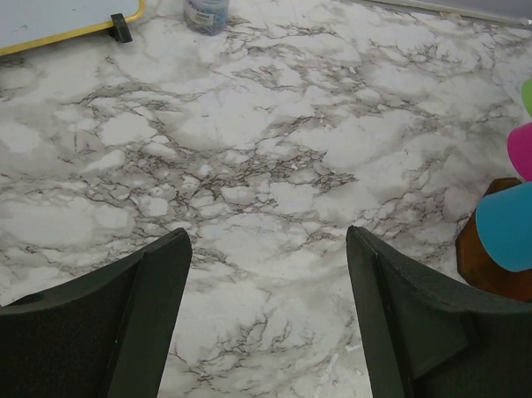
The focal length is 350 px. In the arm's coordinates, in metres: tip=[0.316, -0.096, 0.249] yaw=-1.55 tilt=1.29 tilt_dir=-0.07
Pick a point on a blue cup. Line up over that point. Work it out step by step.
Blue cup: at (521, 217)
Where the gripper would land: (204, 294)
Offset right in the image ≈ 0.263 m
Offset up in the image ≈ 0.059 m
Image right, in the arm's axes = (cos(yaw), sin(yaw)) = (cos(-1.55), sin(-1.55)) = (0.021, -1.000)
Image up, in the arm's axes = (-sin(yaw), cos(yaw)) = (1.000, 0.021)
Move = offset right * image right + offset up * image up = 0.263 * (0.021, -1.000) + 0.059 * (1.000, 0.021) = (0.065, -0.262) m
New position = tip + move = (0.316, -0.096) + (0.065, -0.262) = (0.381, -0.358) m
Distance to move = sqrt(0.065^2 + (-0.262)^2) = 0.270 m
Already lined up (within 0.02 m)? 0.270 >= 0.02, so no
